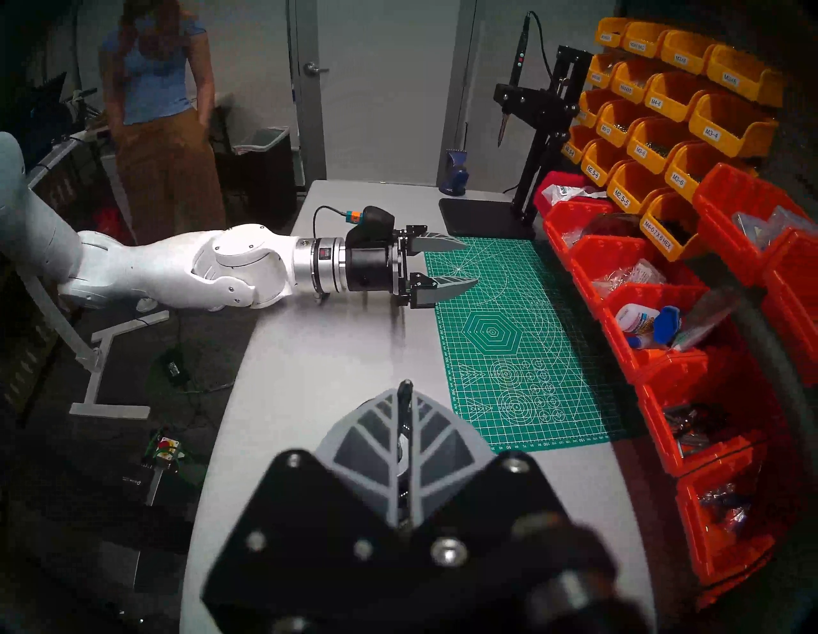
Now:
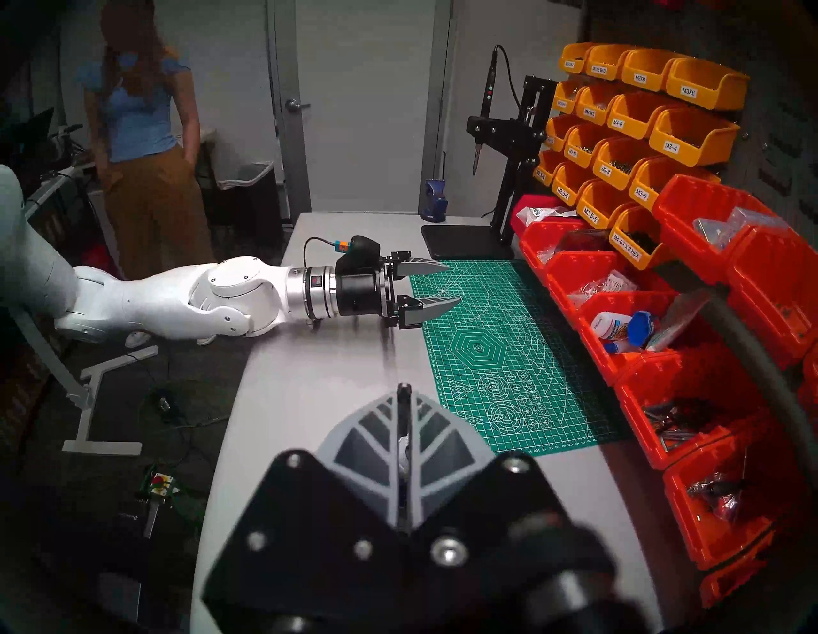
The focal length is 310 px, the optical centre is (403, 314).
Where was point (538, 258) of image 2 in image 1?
[562, 240]
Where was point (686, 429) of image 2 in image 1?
[703, 435]
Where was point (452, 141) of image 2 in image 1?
[476, 112]
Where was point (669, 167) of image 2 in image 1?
[709, 154]
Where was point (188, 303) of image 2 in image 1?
[191, 272]
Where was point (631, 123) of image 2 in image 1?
[670, 104]
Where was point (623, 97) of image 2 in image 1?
[662, 77]
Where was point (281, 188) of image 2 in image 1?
[296, 154]
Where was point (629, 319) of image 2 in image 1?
[657, 313]
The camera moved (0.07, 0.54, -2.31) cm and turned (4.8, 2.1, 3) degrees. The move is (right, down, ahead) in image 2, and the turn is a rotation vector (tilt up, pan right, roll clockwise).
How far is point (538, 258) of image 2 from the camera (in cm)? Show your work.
Same point in image 1: (562, 240)
Lens distortion: small
Without the rotation = (562, 240) rotated by (-4.8, -2.1, -3) degrees = (542, 260)
Disparity in x = 542 - 538 = 4 px, too small to triangulate
Depth: about 50.3 cm
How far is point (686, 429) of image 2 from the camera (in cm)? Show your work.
Same point in image 1: (703, 435)
Lens distortion: too large to triangulate
Depth: about 30.1 cm
